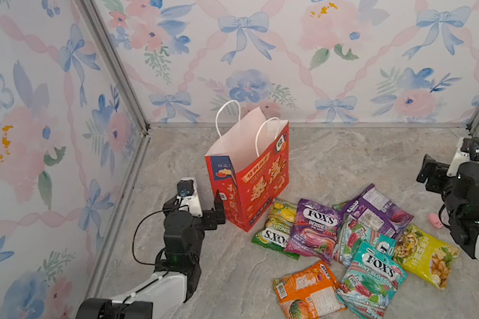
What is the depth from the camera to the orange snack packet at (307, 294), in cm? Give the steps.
Real span: about 12.1 cm
Opposite edges: (297, 269), (317, 318)
Apparent span = sqrt((317 - 297)^2 + (318 - 269)^2) = 53 px
Focal length: about 350 px
Distance = focal length * real span / apparent span = 350 * 12.1 / 53 = 79.9 cm
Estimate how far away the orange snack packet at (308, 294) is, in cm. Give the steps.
Real span: about 15.9 cm
Opposite edges: (279, 306), (338, 282)
Apparent span = sqrt((338 - 279)^2 + (306 - 282)^2) = 64 px
Distance = focal length * real span / apparent span = 350 * 15.9 / 64 = 87.0 cm
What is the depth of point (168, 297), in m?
0.581
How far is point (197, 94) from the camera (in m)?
1.172
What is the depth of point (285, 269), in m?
0.903
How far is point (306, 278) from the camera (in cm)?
85.6
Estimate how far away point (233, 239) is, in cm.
95.5
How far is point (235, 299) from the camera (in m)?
0.854
